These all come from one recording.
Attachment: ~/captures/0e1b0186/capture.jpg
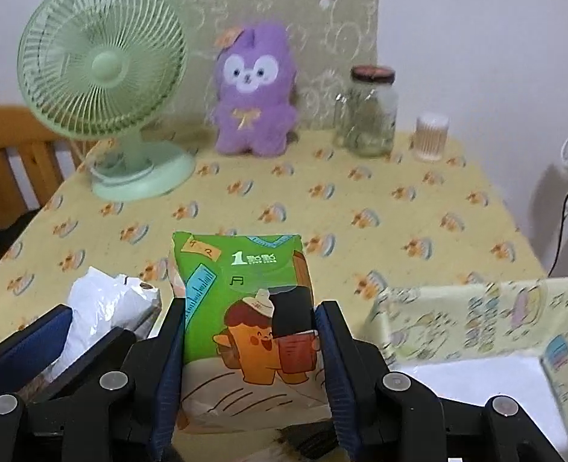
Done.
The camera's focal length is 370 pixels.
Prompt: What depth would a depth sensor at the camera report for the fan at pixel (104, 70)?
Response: 0.355 m

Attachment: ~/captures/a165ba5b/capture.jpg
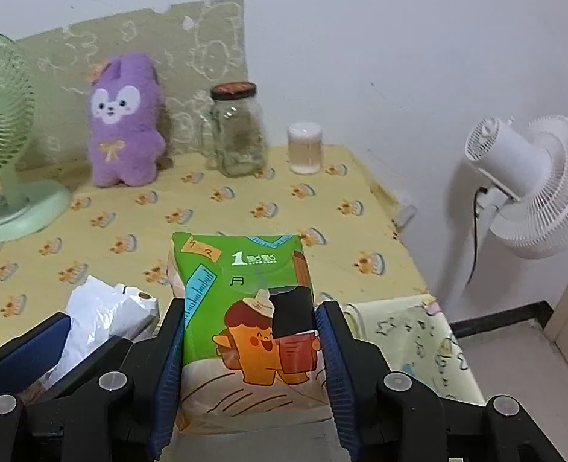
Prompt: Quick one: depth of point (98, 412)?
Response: 0.064 m

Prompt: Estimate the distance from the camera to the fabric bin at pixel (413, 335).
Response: 0.240 m

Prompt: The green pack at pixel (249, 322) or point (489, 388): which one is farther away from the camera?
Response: point (489, 388)

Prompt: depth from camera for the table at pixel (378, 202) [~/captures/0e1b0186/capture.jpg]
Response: 0.495 m

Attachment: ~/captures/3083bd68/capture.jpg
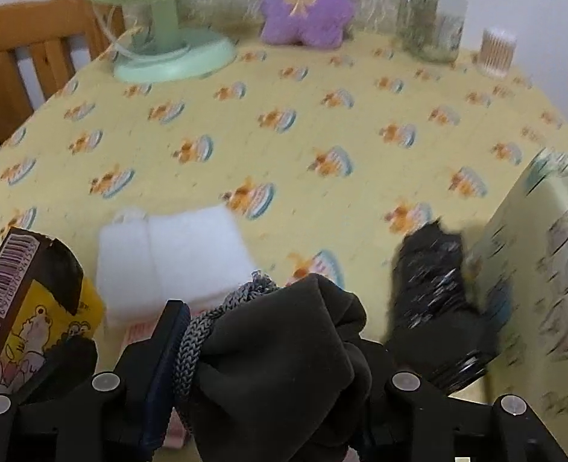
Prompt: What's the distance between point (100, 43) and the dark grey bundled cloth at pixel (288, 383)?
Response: 0.712 m

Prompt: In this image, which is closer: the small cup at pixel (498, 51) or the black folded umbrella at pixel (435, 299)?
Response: the black folded umbrella

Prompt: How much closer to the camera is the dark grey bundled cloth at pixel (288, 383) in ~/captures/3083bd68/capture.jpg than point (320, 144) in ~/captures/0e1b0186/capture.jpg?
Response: 0.564 m

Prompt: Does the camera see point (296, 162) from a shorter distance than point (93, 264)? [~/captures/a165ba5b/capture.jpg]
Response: no

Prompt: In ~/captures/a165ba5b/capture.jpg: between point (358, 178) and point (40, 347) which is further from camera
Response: point (358, 178)

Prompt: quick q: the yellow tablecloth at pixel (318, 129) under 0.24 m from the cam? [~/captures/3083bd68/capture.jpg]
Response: no

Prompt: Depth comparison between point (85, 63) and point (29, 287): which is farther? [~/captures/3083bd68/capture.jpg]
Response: point (85, 63)

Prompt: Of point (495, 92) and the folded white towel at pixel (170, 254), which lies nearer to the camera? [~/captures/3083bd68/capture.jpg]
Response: the folded white towel at pixel (170, 254)

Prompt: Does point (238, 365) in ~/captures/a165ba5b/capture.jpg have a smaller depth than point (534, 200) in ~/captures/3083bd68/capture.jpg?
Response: yes

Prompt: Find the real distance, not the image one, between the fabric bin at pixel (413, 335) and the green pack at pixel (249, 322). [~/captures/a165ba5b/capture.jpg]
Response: 0.171 m

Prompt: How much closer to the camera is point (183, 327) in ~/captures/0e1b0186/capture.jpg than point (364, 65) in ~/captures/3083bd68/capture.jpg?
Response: 0.346 m

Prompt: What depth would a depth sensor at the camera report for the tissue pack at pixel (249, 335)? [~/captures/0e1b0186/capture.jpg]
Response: 0.106 m

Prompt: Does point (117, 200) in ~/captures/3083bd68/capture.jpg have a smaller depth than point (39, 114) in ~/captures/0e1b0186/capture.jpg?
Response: yes

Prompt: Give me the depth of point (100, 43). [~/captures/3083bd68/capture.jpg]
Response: 0.569 m

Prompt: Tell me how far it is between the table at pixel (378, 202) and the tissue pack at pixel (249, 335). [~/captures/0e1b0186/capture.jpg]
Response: 0.419 m

